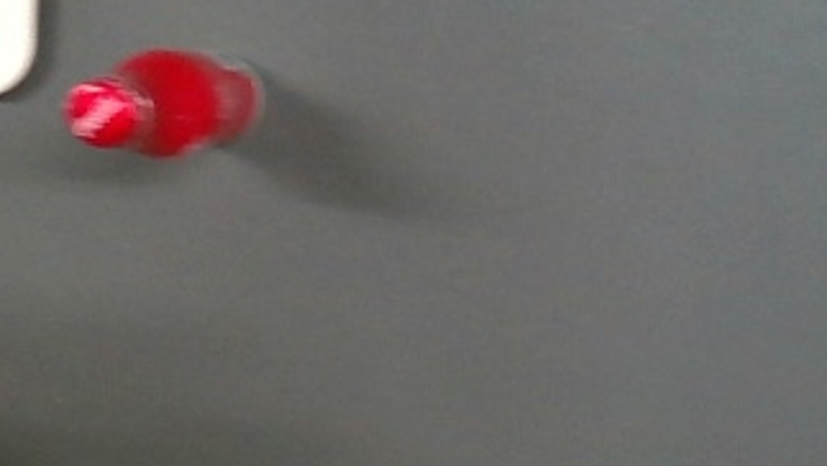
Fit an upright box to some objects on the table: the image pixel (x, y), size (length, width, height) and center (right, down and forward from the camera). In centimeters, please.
1. red bottle: [162, 101], [4.8, 4.4, 17.9], [-10.8, -6.5, 48.1] cm

